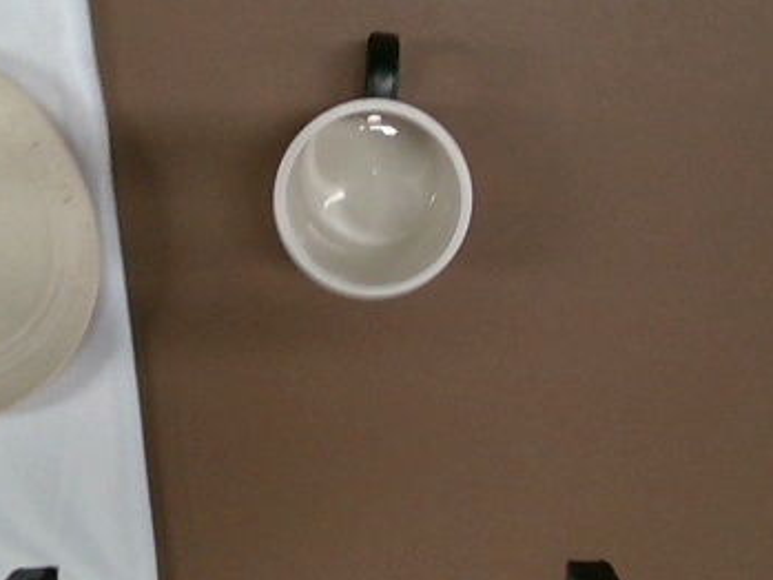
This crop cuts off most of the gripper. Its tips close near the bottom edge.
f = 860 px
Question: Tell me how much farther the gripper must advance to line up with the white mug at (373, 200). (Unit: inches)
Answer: The white mug at (373, 200): 13.5 in.

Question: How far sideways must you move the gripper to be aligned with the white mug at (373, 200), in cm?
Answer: That's 1.5 cm to the right.

